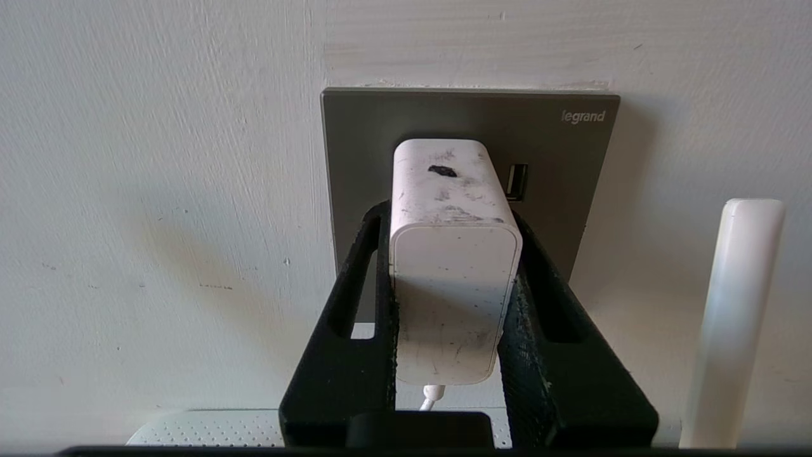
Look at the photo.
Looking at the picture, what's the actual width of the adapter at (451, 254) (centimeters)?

Around 3.0 cm across.

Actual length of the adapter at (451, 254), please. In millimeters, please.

It's about 71 mm long.

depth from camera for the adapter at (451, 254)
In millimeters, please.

Estimated at 94 mm.

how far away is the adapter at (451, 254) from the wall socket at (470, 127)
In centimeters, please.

Looks like 4.9 cm.

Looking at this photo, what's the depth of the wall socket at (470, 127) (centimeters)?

12.5 cm or so.

